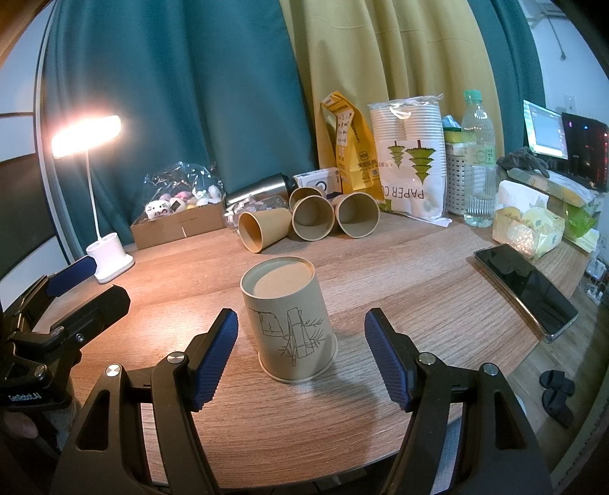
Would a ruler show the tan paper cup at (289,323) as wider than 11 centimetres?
no
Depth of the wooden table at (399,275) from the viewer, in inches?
10.5
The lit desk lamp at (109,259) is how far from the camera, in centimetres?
38.4
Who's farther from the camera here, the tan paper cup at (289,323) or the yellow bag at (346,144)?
yellow bag
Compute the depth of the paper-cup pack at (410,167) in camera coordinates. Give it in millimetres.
359
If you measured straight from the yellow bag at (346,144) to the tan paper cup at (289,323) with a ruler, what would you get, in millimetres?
432
